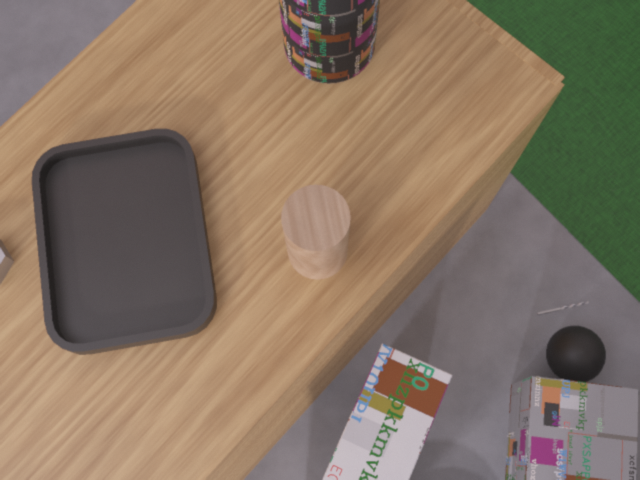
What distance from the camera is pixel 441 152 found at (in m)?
0.581

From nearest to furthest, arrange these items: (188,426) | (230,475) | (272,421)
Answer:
(188,426)
(272,421)
(230,475)

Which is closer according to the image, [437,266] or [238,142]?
[238,142]

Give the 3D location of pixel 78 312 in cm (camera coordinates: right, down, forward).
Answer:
(-16.0, 4.8, 55.2)

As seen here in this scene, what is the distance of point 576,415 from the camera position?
29.15 inches

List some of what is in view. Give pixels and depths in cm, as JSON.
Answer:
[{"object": "ball", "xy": [575, 354], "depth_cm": 79.2}]

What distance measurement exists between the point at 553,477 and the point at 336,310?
0.306 meters

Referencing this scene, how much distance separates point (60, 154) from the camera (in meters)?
0.571

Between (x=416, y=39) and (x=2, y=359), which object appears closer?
(x=2, y=359)

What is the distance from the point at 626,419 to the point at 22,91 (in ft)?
2.338

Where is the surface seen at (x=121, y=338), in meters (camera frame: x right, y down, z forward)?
(-0.127, 0.063, 0.534)

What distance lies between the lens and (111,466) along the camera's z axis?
20.83 inches

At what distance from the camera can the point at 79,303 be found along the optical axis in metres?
0.553

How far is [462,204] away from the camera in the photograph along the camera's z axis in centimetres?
61.5

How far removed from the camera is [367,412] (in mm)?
618

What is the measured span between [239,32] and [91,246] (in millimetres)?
188

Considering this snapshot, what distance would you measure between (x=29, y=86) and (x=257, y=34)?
1.407ft

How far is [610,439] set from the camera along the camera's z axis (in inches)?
28.93
